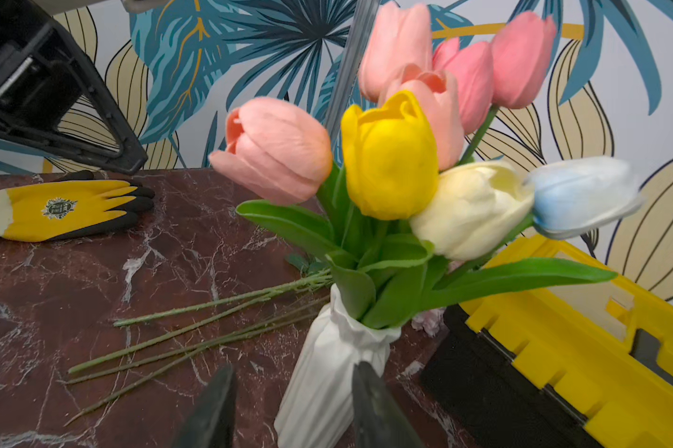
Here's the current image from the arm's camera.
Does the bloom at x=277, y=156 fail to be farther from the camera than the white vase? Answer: Yes
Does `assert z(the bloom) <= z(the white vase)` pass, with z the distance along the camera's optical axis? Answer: Yes
